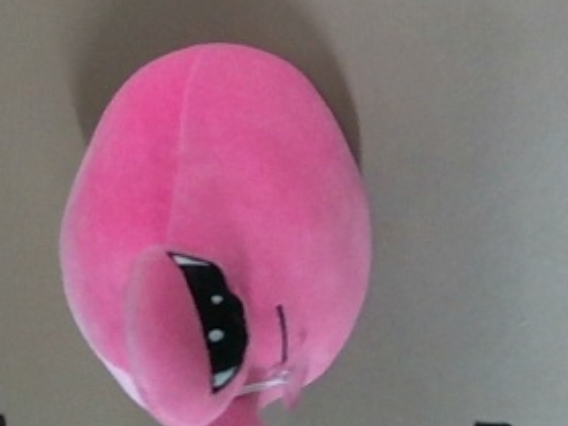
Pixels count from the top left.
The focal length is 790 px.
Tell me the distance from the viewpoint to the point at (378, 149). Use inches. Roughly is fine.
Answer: That's 16 inches.
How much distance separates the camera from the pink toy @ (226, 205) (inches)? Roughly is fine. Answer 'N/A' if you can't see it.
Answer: It's about 12 inches away.
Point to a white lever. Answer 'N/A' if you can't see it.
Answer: N/A
